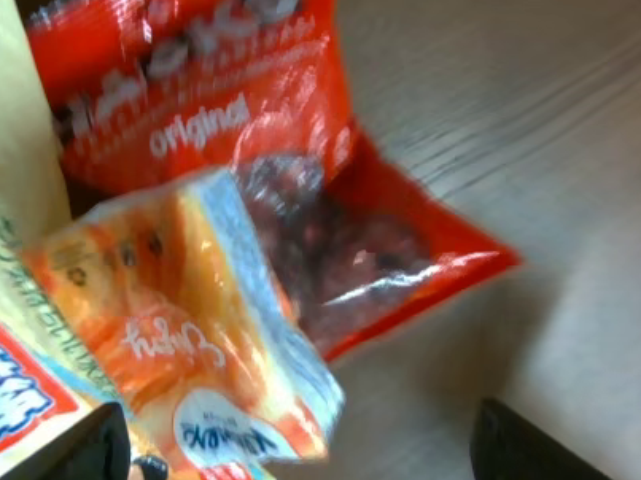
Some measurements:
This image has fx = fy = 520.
The camera sees the packet at pixel [151, 272] at a depth of 113 mm.
End to end, the packet at pixel [151, 272] spans about 74 mm.
